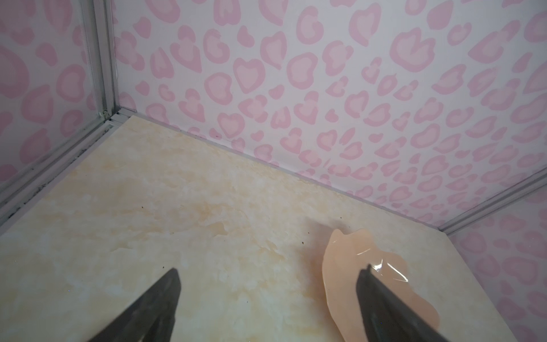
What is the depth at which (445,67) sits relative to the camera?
0.417 metres

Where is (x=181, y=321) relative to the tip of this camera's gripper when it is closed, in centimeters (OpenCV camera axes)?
(-11.6, 14.0, 16.5)

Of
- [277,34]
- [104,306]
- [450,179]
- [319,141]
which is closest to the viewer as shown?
[104,306]

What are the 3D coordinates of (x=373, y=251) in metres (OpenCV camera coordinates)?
(0.241, 0.172, 0.434)

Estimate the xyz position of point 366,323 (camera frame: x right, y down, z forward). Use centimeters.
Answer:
(4.4, 6.3, 8.5)

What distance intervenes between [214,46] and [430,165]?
67.3cm

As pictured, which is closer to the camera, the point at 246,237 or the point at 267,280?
the point at 267,280

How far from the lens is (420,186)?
0.639 m

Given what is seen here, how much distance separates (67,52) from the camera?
1.130 feet

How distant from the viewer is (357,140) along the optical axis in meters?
0.537

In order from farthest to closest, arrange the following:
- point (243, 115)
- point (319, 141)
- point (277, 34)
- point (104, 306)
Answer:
point (319, 141)
point (243, 115)
point (277, 34)
point (104, 306)

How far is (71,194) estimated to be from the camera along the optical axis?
0.303 metres

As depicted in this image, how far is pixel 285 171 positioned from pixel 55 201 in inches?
18.60

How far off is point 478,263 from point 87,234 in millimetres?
1091

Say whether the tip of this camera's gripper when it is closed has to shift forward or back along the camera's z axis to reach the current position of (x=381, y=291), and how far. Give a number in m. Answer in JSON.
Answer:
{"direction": "back", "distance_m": 0.018}

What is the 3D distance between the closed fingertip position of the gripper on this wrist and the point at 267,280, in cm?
28.0

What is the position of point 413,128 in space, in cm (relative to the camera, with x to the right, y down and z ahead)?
(38.8, -10.4, 50.7)

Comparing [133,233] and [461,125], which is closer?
[133,233]

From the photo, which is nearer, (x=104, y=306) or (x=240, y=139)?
(x=104, y=306)

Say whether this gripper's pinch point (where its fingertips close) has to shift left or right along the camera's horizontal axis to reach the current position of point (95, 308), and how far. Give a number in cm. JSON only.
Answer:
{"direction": "left", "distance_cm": 20.9}

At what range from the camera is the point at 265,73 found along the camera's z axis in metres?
0.435

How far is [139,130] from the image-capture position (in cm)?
44.1

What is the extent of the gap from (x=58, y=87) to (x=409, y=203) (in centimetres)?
99.0

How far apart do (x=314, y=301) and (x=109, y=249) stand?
0.343m

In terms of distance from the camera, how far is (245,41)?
1.306 feet

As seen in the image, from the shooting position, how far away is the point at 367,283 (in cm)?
8.4

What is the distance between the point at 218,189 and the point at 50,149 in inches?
13.07
